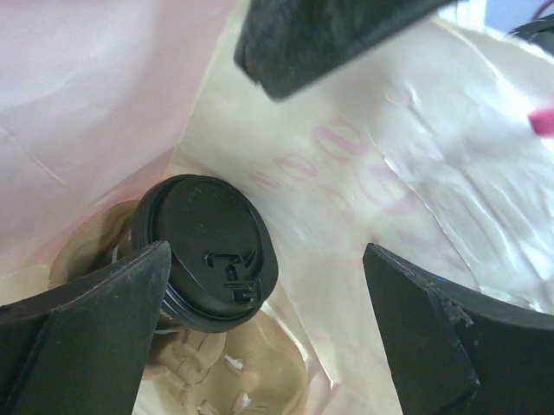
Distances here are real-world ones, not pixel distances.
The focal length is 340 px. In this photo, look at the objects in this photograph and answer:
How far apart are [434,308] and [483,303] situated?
11mm

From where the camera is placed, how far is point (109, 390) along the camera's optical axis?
96 mm

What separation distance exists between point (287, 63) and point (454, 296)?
0.240 ft

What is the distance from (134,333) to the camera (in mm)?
112

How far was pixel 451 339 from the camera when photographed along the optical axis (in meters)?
0.080

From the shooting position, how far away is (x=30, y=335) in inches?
2.52

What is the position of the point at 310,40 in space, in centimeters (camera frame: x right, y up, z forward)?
(0.5, 2.2, 4.3)

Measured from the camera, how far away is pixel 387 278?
0.401 ft

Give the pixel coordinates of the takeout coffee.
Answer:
[208, 251]

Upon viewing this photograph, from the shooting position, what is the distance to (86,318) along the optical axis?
8.3cm

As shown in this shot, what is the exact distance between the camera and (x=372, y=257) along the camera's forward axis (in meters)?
0.140

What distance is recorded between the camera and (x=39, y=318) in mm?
68

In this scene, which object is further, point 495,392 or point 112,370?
point 112,370

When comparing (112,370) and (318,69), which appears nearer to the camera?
(318,69)

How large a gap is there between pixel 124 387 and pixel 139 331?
1.8 centimetres

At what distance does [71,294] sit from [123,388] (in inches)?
1.52

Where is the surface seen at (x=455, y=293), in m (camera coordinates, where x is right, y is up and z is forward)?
(0.049, -0.022, 0.090)

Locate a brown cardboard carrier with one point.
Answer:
[251,363]
